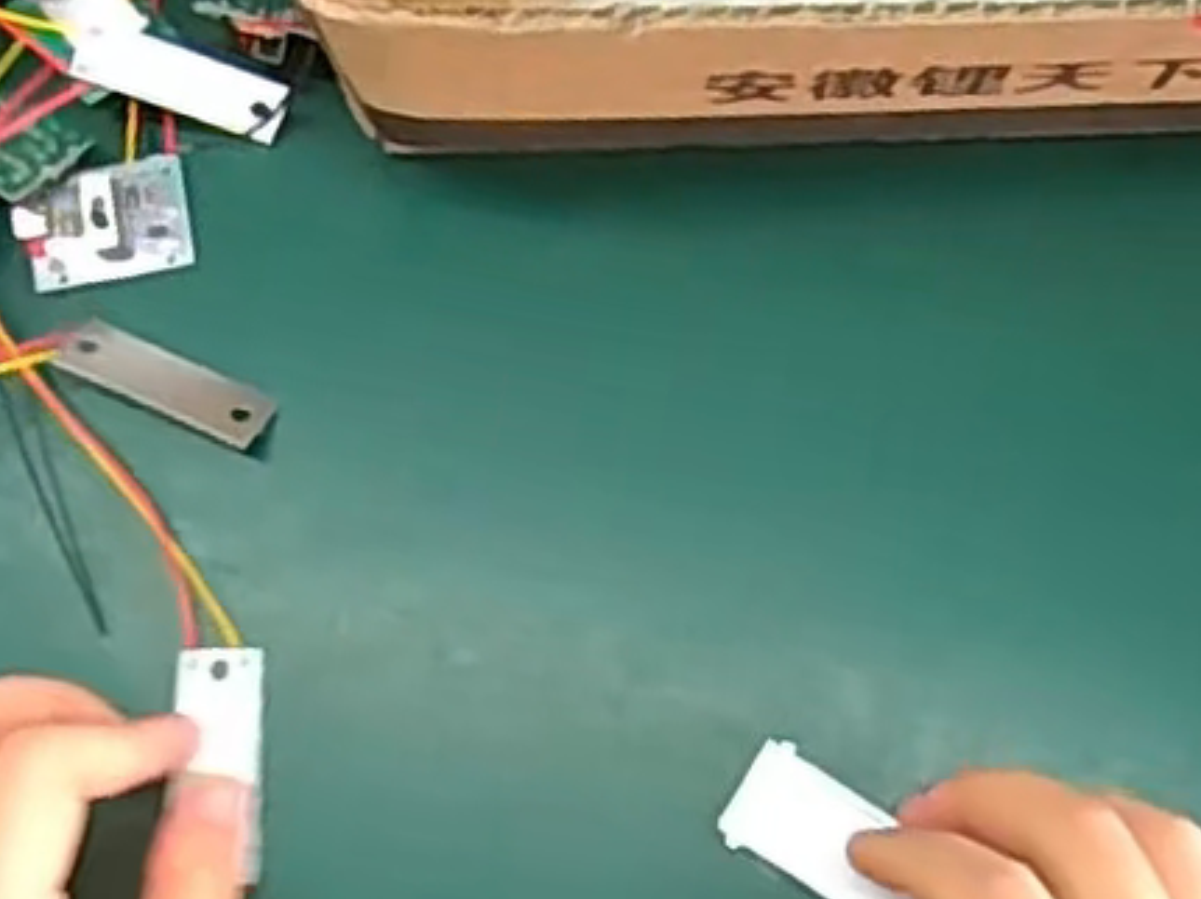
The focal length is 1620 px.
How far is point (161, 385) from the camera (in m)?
0.349
